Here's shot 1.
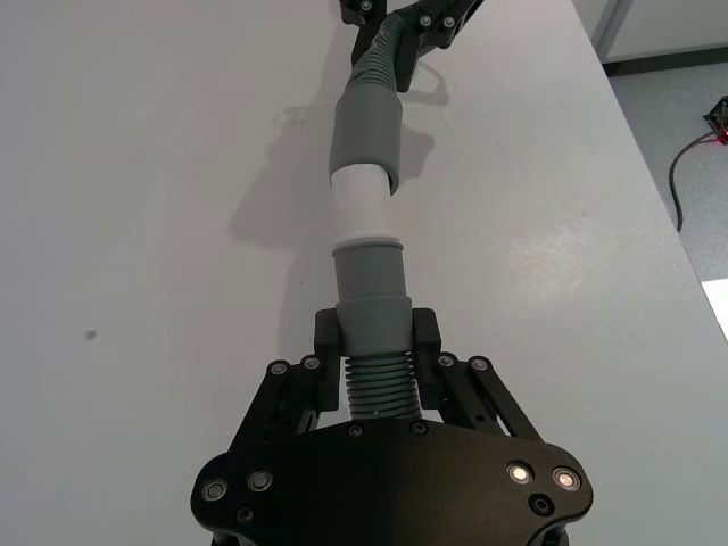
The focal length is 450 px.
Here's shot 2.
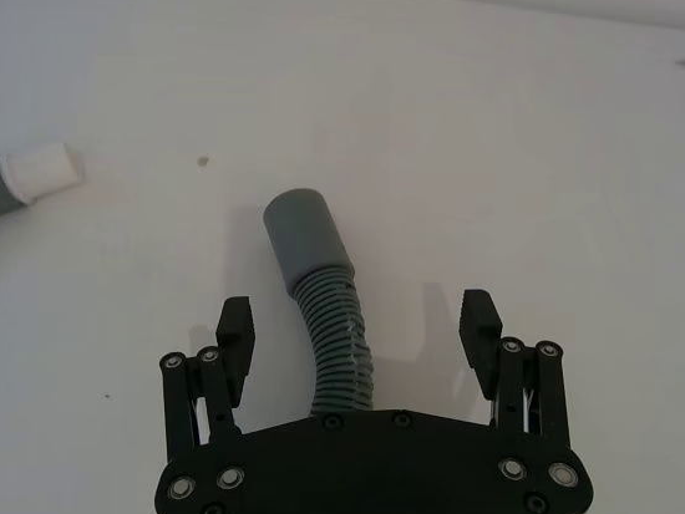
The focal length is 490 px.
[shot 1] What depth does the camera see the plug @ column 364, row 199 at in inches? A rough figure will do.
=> around 6 inches
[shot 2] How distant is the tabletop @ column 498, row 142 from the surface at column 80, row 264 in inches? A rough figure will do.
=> around 8 inches
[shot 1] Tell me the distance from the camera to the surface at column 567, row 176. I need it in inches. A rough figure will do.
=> around 10 inches
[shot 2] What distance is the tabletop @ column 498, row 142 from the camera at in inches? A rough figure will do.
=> around 10 inches
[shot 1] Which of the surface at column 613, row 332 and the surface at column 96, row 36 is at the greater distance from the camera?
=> the surface at column 96, row 36
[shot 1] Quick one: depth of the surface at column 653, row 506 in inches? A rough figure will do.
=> around 7 inches
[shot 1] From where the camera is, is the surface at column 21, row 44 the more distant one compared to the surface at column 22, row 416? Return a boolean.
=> true
